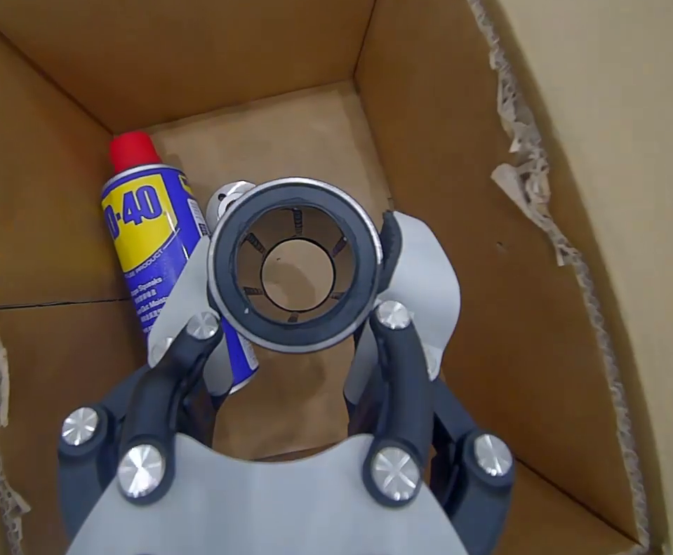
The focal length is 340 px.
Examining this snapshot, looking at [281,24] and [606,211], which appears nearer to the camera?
[606,211]

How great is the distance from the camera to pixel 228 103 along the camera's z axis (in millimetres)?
255

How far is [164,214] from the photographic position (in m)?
0.20

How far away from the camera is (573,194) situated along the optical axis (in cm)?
12.9

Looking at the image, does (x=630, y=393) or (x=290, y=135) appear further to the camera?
(x=290, y=135)

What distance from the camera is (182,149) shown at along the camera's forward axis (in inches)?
9.99

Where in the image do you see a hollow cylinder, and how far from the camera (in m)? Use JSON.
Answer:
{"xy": [222, 266], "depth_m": 0.097}

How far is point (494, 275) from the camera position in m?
0.18

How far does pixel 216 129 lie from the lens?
258 mm

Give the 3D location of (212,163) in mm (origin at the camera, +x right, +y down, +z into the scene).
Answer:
(-103, -92, 257)

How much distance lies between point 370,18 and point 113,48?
168 mm

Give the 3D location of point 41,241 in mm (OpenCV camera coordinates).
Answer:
(-149, -17, 144)

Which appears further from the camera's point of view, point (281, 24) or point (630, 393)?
point (281, 24)

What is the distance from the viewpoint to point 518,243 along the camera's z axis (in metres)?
0.16

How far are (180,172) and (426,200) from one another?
166 millimetres

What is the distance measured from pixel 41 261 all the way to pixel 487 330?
238 millimetres

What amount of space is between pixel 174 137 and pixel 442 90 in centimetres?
20.9

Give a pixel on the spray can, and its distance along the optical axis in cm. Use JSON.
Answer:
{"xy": [144, 228], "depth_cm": 19.1}

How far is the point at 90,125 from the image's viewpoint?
21.1cm
